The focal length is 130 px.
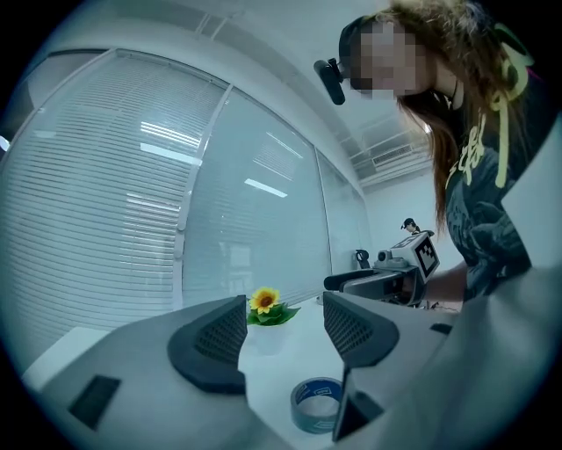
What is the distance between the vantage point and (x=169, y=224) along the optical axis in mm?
398

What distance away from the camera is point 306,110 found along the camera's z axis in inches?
63.99

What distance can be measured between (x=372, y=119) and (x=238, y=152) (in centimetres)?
276.4

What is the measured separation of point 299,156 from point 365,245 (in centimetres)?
191.3

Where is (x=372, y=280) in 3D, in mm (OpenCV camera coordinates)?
(116, 71, 145)

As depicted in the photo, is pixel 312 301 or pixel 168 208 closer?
pixel 168 208

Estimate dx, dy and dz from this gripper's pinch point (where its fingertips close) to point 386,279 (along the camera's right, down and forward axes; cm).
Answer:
(13.2, 1.9, 3.4)

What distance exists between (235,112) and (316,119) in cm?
176.6

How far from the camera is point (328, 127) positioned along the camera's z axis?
219.9cm

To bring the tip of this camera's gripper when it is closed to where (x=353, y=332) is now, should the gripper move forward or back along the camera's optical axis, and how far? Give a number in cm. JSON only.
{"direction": "back", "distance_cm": 5.0}

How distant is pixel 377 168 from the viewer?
7.758 feet

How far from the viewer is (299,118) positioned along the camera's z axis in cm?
135.5

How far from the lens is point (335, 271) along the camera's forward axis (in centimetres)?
111.5

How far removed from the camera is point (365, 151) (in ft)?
8.175

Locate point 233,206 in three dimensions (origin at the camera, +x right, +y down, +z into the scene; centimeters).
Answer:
(-23.6, -9.5, 60.2)

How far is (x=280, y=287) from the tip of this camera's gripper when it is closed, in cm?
64.2

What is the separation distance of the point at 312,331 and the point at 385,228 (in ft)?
9.881

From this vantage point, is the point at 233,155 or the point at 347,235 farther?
the point at 347,235

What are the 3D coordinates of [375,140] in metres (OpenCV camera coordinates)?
(2.009, -1.872, 2.233)

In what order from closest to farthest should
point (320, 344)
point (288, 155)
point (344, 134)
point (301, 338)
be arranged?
point (320, 344) → point (301, 338) → point (288, 155) → point (344, 134)

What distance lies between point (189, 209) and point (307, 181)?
94.6cm

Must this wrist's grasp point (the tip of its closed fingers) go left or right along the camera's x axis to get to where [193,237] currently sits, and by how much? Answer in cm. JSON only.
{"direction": "left", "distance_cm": 35.1}

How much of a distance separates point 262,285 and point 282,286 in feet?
0.435

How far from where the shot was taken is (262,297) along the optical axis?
1.138ft

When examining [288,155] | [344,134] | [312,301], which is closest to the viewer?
[312,301]

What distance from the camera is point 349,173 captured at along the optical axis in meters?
2.349

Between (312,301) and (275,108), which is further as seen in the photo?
(275,108)
